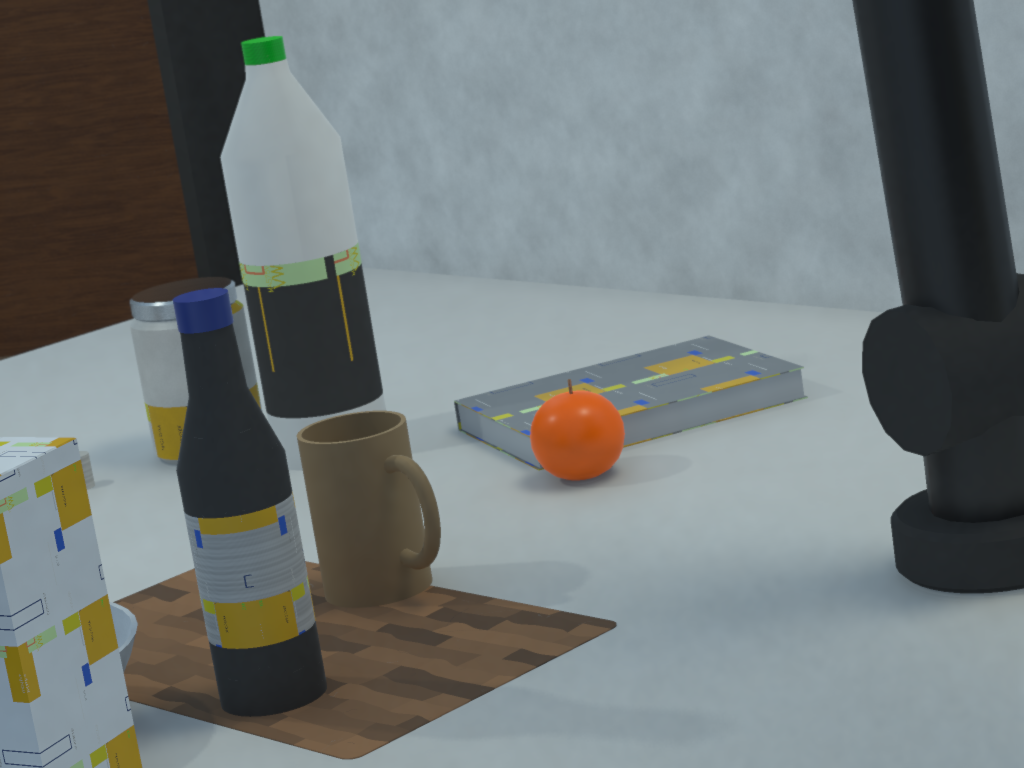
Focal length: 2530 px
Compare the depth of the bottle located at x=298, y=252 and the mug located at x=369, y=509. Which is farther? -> The bottle
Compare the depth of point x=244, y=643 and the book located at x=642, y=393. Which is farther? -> The book located at x=642, y=393
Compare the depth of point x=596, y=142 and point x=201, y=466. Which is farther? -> Point x=596, y=142
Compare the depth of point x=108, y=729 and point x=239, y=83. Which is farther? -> Point x=239, y=83
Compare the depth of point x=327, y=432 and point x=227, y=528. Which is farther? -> Point x=327, y=432
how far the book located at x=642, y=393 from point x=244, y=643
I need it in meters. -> 0.53 m
